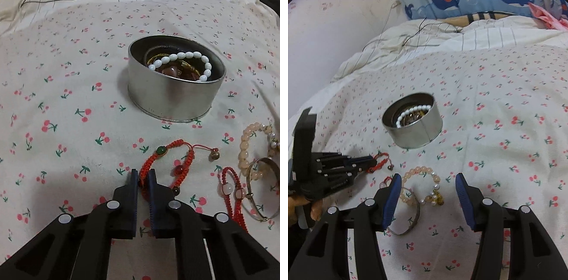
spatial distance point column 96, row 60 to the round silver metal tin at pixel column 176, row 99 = 4.9 in.
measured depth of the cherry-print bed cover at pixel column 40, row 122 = 5.1 in.
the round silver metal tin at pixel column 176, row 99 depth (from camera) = 4.7 in.
